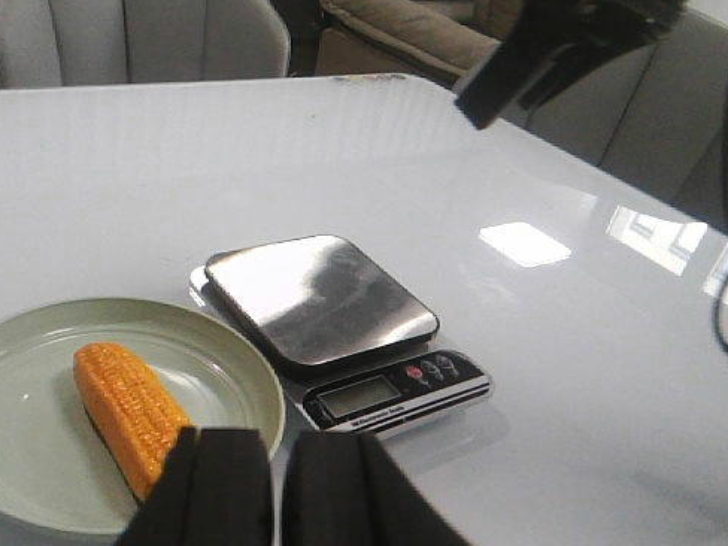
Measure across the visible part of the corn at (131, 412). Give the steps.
Actual span ≈ 4.3 cm
Edge pixels: (99, 431), (168, 392)
Span in the image = sqrt((168 - 99)^2 + (431 - 392)^2) = 79 px
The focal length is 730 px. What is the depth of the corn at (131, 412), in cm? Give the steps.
Distance from the camera = focal length * actual span / span in the image = 730 * 4.3 / 79 = 39.7 cm
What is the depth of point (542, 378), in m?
0.558
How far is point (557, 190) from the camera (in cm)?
86.5
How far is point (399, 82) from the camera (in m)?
1.115
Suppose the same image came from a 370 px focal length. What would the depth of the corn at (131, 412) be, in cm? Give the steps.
Distance from the camera = focal length * actual span / span in the image = 370 * 4.3 / 79 = 20.1 cm
